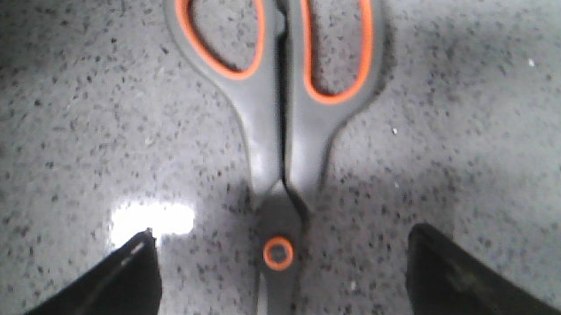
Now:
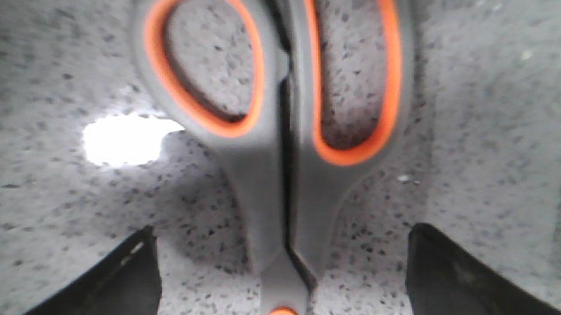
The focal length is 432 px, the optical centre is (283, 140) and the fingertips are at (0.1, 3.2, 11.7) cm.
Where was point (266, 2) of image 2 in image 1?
out of view
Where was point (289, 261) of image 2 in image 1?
[285, 193]
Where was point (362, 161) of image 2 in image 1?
[344, 99]
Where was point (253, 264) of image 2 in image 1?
[254, 192]
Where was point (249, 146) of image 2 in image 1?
[252, 87]
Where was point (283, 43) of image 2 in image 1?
[280, 9]
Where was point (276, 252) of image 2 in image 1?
[273, 181]
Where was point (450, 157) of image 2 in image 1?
[421, 109]
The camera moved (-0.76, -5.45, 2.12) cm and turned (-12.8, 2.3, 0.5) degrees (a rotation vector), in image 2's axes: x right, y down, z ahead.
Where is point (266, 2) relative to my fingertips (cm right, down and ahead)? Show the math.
In image 1: out of view, so can't triangulate
Depth ≈ 12.4 cm
Right of the camera = (x - centre x) × depth / focal length = (266 - 283) × 12.4 / 432 = -0.5 cm
Down from the camera = (y - centre y) × depth / focal length = (2 - 140) × 12.4 / 432 = -4.0 cm
Offset = (right, down, depth) - fingertips = (-0.5, -4.0, 12.4) - (0.1, 3.2, 11.7) = (-0.6, -7.2, 0.7) cm
Between the fingers? no
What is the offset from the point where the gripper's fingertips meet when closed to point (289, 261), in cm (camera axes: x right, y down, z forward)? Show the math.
In image 1: (285, 193)
Lens distortion: small
Corrected for the turn = (285, 193) rotated by (12.8, -2.3, -0.5) degrees = (268, 96)
Disparity in y = 96 - 261 = -165 px
Pixels from centre = 96 - 140 = -44 px
Depth = (focal length × move down - pixels from centre × move ahead) / disparity = (432 × (-5.45) - (-44) × 2.12) / (-165) = (-2354.4 - (-93.28)) / (-165) = -2261.12 / (-165) = 13.7 cm
Right of the camera = (x - centre x) × depth / focal length = (289 - 283) × 13.7 / 432 = 0.2 cm
Down from the camera = (y - centre y) × depth / focal length = (261 - 140) × 13.7 / 432 = 3.8 cm
Offset = (right, down, depth) - fingertips = (0.2, 3.8, 13.7) - (0.1, 3.2, 11.7) = (0.1, 0.6, 2.0) cm
Between the fingers? no
